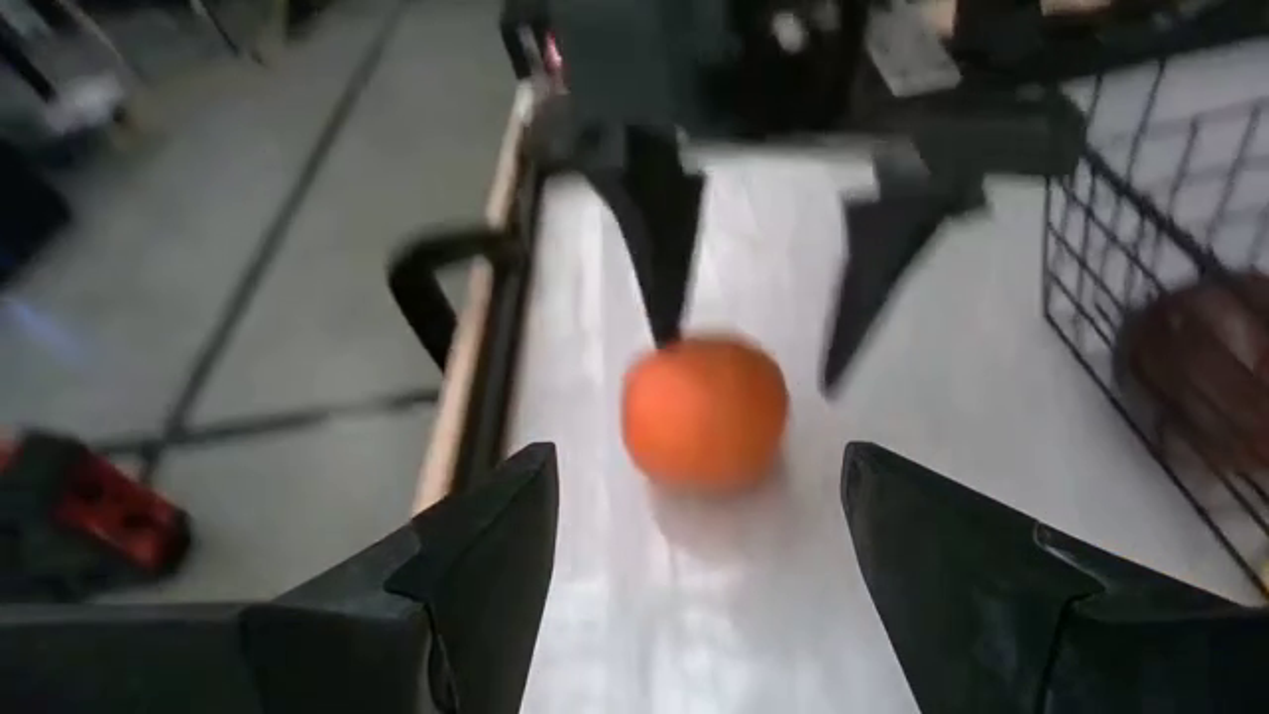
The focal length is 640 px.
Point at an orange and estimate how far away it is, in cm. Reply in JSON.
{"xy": [706, 395], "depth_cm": 25.5}
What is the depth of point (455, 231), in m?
0.433
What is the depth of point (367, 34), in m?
3.384
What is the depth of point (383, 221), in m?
2.159
